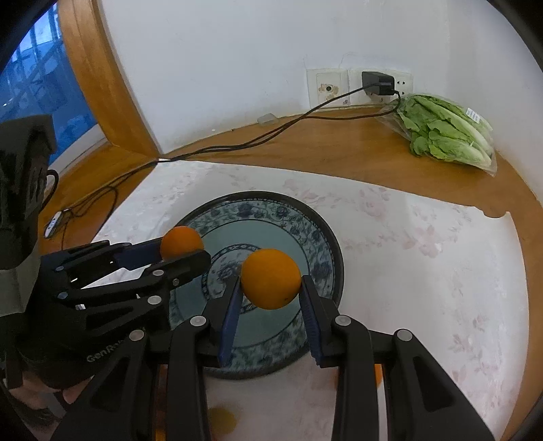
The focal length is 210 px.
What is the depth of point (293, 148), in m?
0.305
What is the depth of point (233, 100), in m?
0.346
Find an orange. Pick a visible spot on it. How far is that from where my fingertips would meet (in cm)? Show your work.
Where the fingertips would meet: pixel (273, 286), depth ≈ 12.9 cm
Orange: pixel (270, 276), depth ≈ 10.4 cm
Ahead = object depth - fingertip depth = 10.4 - 12.9 = -2.5 cm
Right of the fingertips ≈ -0.2 cm
Down from the fingertips ≈ -1.2 cm
Total distance = √(ahead² + right² + down²) = √((-2.5)² + (-0.2)² + (-1.2)²) = 2.8 cm
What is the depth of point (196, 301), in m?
0.168
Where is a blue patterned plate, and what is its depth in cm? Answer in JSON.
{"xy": [238, 224], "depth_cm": 21.2}
